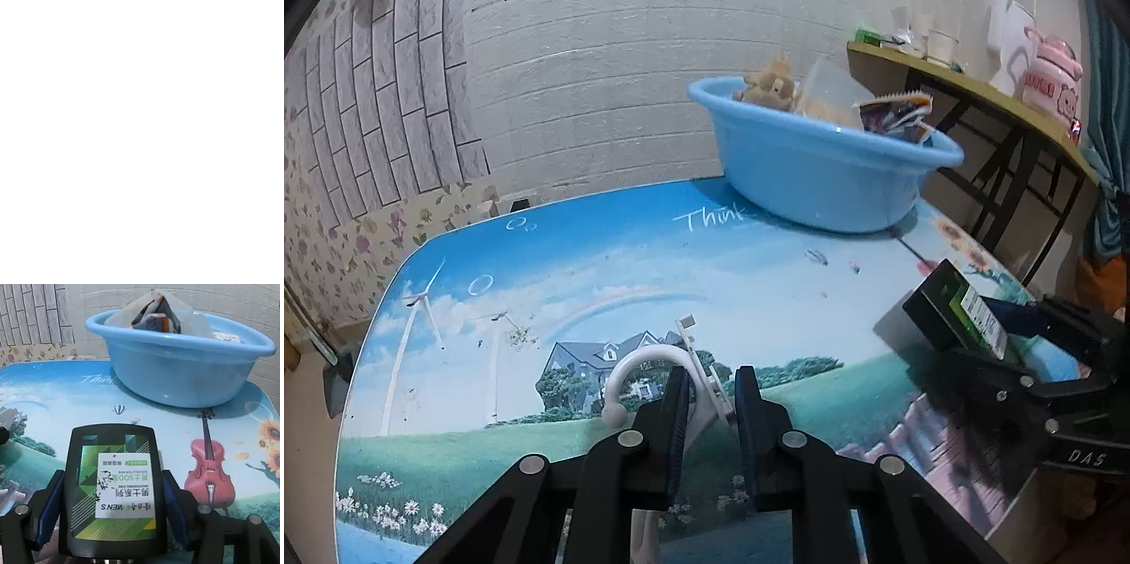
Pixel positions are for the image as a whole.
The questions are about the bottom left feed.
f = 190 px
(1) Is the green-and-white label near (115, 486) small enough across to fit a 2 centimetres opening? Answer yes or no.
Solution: No
